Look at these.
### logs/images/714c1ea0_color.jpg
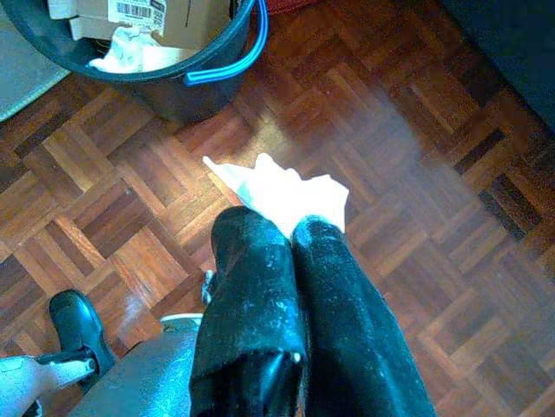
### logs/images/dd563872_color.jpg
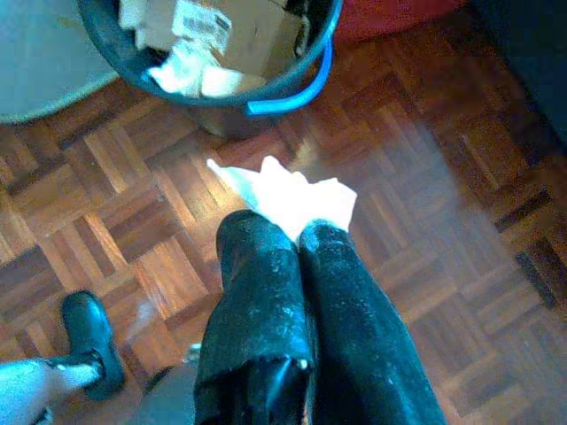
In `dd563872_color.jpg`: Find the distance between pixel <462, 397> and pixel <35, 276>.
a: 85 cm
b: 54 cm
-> a: 85 cm
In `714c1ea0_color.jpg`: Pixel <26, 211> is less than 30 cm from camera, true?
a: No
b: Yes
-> a: No
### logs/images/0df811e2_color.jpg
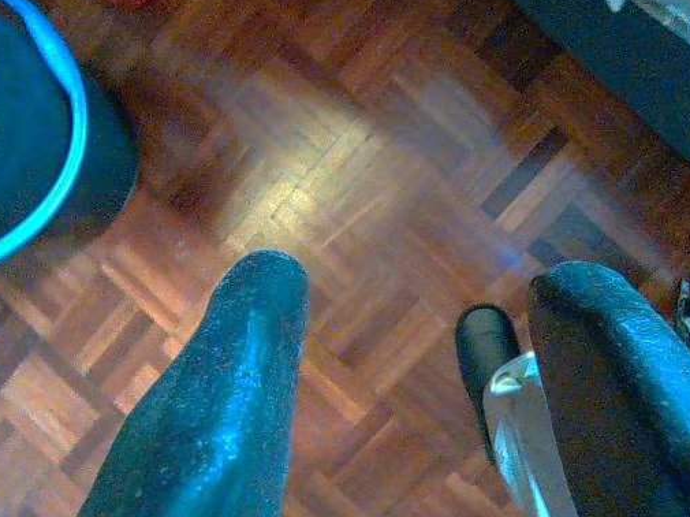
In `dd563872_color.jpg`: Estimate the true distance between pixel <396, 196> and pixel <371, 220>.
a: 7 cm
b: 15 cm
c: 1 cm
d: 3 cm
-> a: 7 cm
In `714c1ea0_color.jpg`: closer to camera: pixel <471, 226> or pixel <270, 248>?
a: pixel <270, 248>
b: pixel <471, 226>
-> a: pixel <270, 248>
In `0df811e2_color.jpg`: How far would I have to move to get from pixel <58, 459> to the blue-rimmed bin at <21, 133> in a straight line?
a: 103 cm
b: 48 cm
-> b: 48 cm
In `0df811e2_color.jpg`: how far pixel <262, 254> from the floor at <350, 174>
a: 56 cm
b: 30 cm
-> a: 56 cm
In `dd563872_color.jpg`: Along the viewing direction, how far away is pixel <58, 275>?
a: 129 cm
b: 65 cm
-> b: 65 cm
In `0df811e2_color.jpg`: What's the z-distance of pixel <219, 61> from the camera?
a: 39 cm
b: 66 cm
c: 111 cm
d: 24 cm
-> b: 66 cm
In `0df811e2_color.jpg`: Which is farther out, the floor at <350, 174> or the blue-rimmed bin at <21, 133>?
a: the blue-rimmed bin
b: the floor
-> b: the floor
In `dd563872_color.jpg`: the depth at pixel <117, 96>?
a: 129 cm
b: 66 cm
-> b: 66 cm
